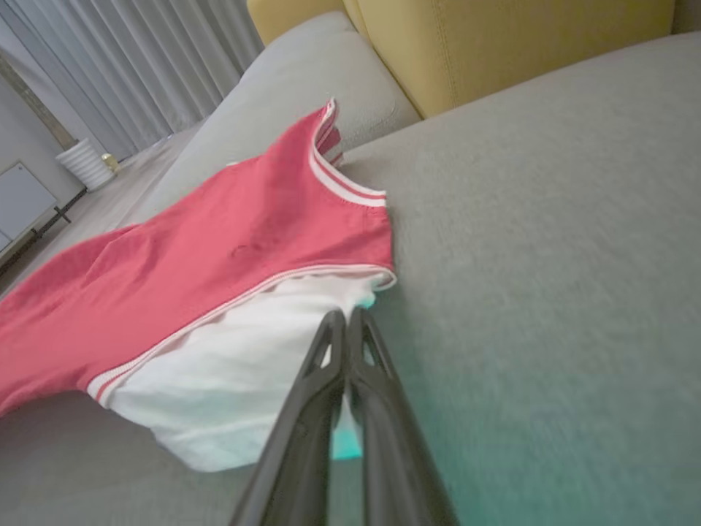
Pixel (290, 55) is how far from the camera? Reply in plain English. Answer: Seen from the camera, pixel (290, 55) lies at a depth of 1.295 meters.
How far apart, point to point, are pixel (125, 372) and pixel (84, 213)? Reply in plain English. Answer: Going straight from pixel (125, 372) to pixel (84, 213) covers 3.173 meters.
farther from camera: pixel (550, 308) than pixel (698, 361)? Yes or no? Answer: yes
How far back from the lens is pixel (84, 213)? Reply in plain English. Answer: Looking through the camera, pixel (84, 213) is about 2.665 meters away.
